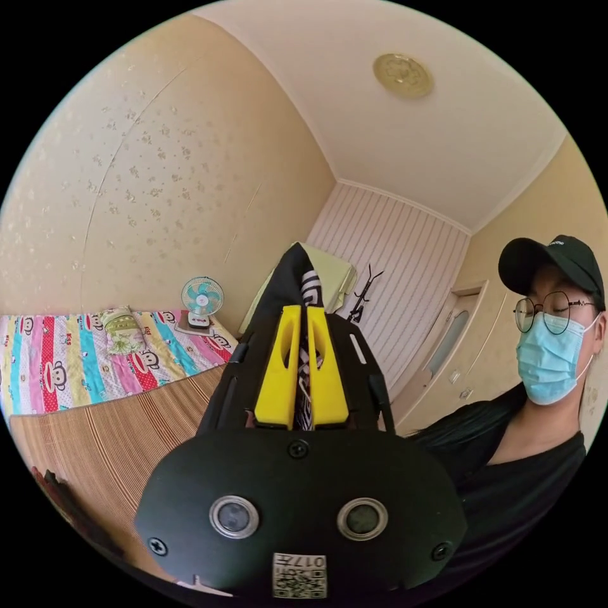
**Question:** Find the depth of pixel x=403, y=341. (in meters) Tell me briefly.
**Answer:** Depth: 2.14 metres.

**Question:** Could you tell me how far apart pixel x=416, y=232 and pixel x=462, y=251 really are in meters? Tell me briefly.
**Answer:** Close to 0.70 metres.

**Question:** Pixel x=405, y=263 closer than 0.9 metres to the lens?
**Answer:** No.

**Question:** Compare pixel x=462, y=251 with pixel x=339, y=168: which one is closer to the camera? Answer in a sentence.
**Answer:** It's pixel x=462, y=251.

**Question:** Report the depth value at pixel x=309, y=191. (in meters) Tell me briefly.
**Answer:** 2.05 metres or so.

